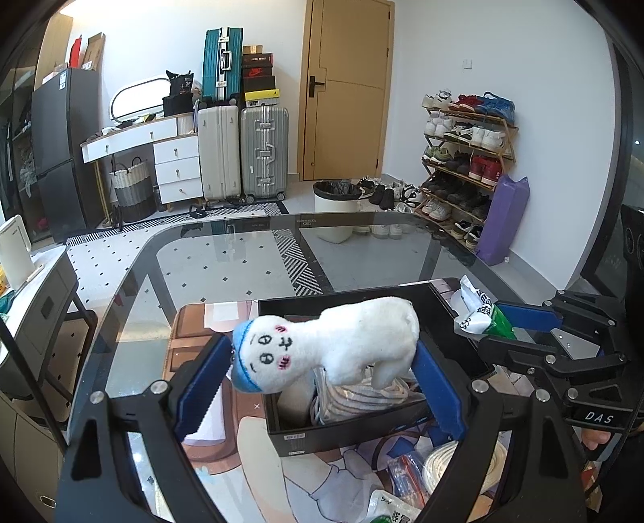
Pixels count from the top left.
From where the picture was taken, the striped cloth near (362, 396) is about 12.8cm away.
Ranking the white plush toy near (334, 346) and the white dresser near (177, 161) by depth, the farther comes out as the white dresser.
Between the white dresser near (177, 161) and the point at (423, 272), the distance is 173.5cm.
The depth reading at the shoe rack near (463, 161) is 132.5cm.
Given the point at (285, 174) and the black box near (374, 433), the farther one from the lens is the point at (285, 174).
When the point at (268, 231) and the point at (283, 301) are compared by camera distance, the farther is the point at (268, 231).
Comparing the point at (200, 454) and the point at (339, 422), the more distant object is the point at (200, 454).
